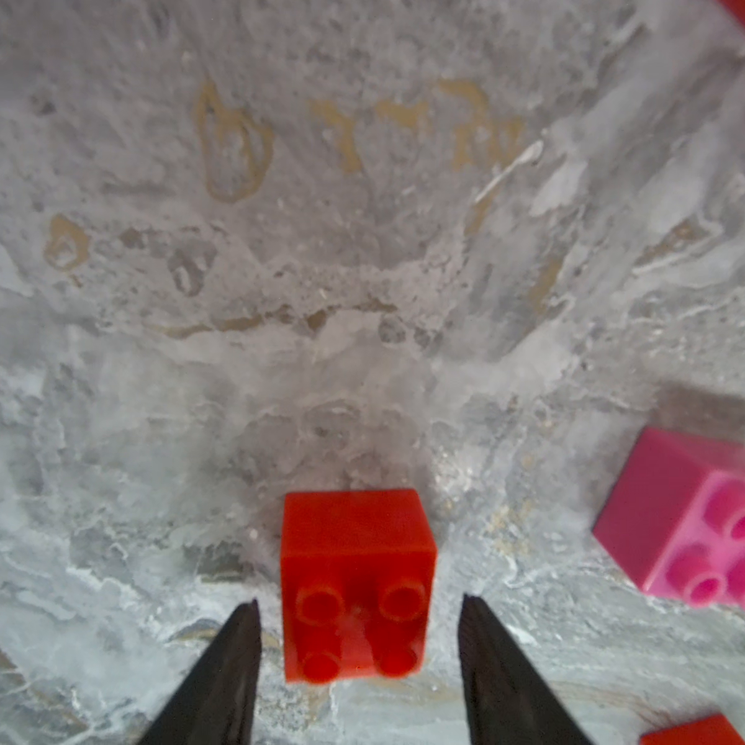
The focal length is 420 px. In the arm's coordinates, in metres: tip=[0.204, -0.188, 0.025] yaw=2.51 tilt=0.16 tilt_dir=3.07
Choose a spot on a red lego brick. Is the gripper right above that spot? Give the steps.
Red lego brick: at (356, 544)
Spot straight below the gripper: (360, 618)
Gap right in the image ≈ -0.002 m
Gap up in the image ≈ 0.025 m
Image right, in the arm's axes = (cos(yaw), sin(yaw)) = (cos(2.51), sin(2.51)) = (-0.807, 0.590)
Image up, in the arm's axes = (-sin(yaw), cos(yaw)) = (-0.590, -0.807)
Move = gap right × image right + gap up × image up = -0.002 × (-0.807, 0.590) + 0.025 × (-0.590, -0.807) = (-0.013, -0.021) m
New position = tip + move = (0.204, -0.188) + (-0.013, -0.021) = (0.191, -0.209) m
Length of the move = √((-0.013)² + (-0.021)²) = 0.025 m
Lined up (within 0.02 m)? 0.025 ≥ 0.02, so no
